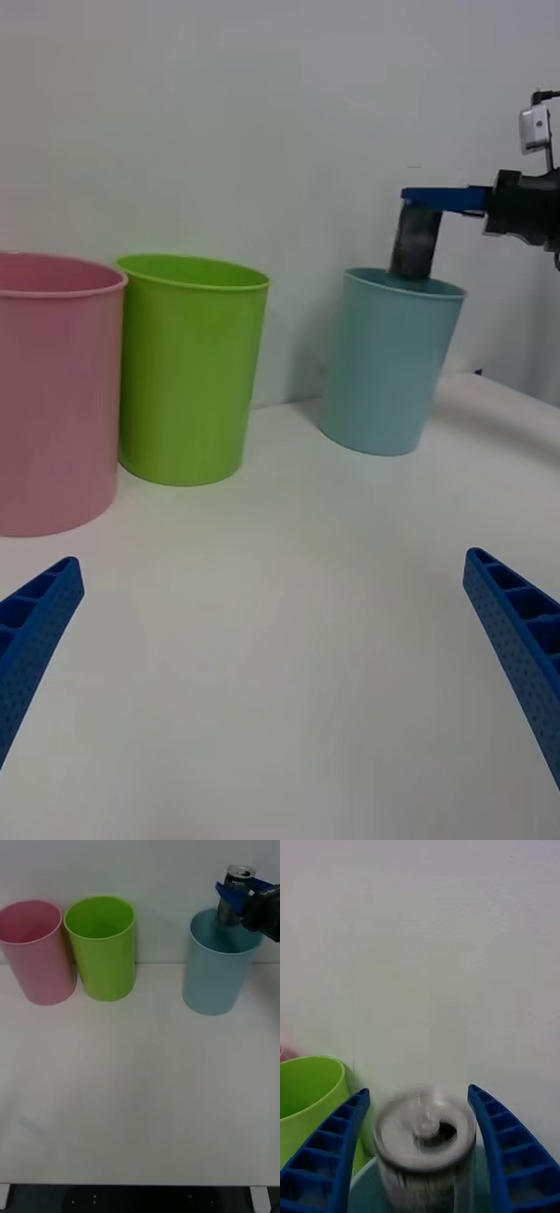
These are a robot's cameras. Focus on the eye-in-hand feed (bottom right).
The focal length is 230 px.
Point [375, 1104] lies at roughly 15.1 in from the camera.
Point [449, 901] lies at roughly 8.0 in from the camera.
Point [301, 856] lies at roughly 10.9 in from the camera.
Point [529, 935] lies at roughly 7.0 in from the camera.
